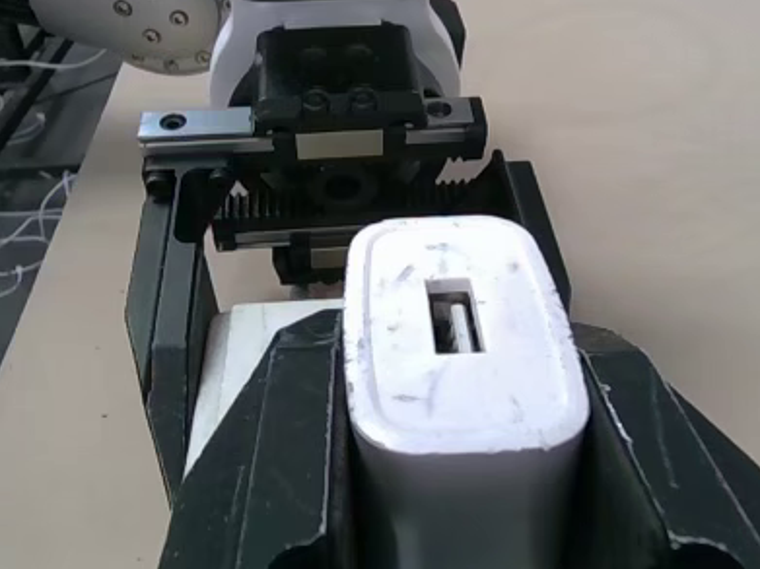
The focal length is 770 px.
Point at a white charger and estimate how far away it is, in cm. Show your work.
Pixel: (463, 377)
Edges: (362, 463), (576, 449)
Size in the image = sqrt((576 - 362)**2 + (463 - 449)**2) = 214 px
Physical size ~ 1.9 cm
Distance from the camera = focal length * physical size / size in the image = 770 * 1.9 / 214 = 6.8 cm
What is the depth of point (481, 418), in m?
0.068
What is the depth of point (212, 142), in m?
0.161
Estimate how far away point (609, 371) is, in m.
0.074
